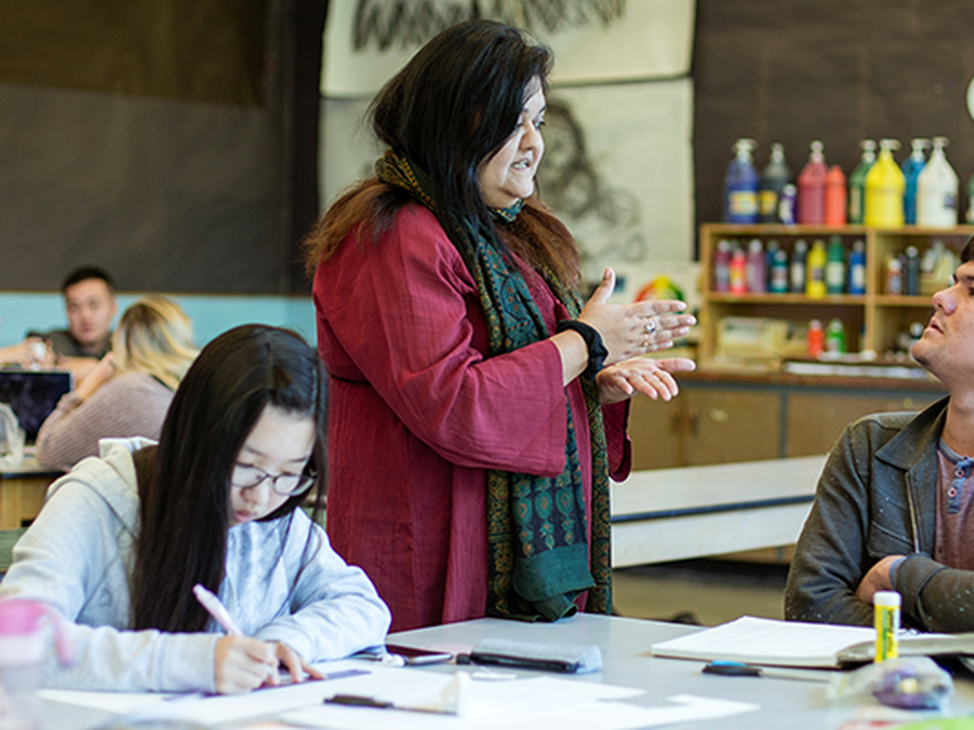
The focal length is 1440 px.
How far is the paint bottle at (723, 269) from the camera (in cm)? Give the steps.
Endpoints: (724, 238), (720, 292)
Physical size ≈ 24.5 cm
Apparent size = √((724 - 720)² + (292 - 238)²) = 54 px
Distance from the camera = focal length · physical size / apparent size = 1440 · 24.5 / 54 = 653.3 cm
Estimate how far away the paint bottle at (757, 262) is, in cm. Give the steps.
Endpoints: (756, 238), (756, 293)
Physical size ≈ 24.8 cm
Apparent size = 293 - 238 = 55 px
Distance from the camera = focal length · physical size / apparent size = 1440 · 24.8 / 55 = 649.3 cm
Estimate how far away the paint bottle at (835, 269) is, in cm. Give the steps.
Endpoints: (835, 236), (835, 295)
Physical size ≈ 25.5 cm
Apparent size = 295 - 236 = 59 px
Distance from the camera = focal length · physical size / apparent size = 1440 · 25.5 / 59 = 622.4 cm
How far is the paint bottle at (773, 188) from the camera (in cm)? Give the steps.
Endpoints: (780, 143), (769, 223)
Physical size ≈ 36.0 cm
Apparent size = √((780 - 769)² + (223 - 143)²) = 81 px
Distance from the camera = focal length · physical size / apparent size = 1440 · 36.0 / 81 = 640.0 cm
